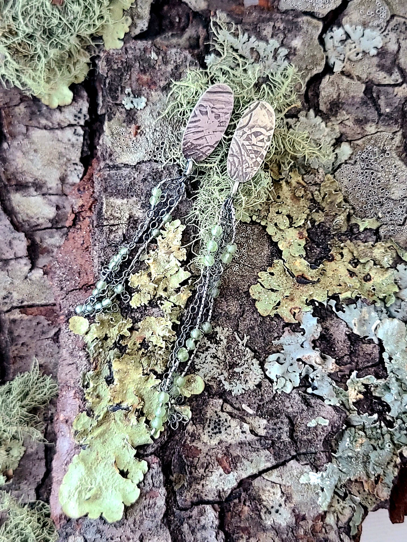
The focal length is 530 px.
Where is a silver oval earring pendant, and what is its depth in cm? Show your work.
Pixel: (251, 141)
Endpoints: (236, 181), (265, 102)
Size in pixels = √((265 − 236)² + (181 − 102)²) = 84 px
True size ≈ 2.1 cm
Depth = focal length × true size / size in pixels = 530 × 2.1 / 84 = 13.2 cm
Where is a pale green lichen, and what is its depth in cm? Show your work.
Pixel: (126, 385)
Endpoints: (89, 515), (176, 220)
Size in pixels = √((176 − 89)² + (515 − 220)²) = 308 px
True size ≈ 7.6 cm
Depth = focal length × true size / size in pixels = 530 × 7.6 / 308 = 13.1 cm
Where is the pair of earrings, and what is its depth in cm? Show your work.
Pixel: (219, 243)
Endpoints: (151, 433), (230, 89)
Size in pixels = √((230 − 151)² + (433 − 89)²) = 353 px
True size ≈ 8.8 cm
Depth = focal length × true size / size in pixels = 530 × 8.8 / 353 = 13.2 cm
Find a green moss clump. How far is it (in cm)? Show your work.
Pixel: (244, 90)
Endpoints: (199, 261), (249, 36)
Size in pixels = √((249 − 199)² + (261 − 36)²) = 230 px
True size ≈ 5.8 cm
Depth = focal length × true size / size in pixels = 530 × 5.8 / 230 = 13.4 cm
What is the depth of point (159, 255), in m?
0.14
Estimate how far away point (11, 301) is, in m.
0.14
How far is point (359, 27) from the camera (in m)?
0.13
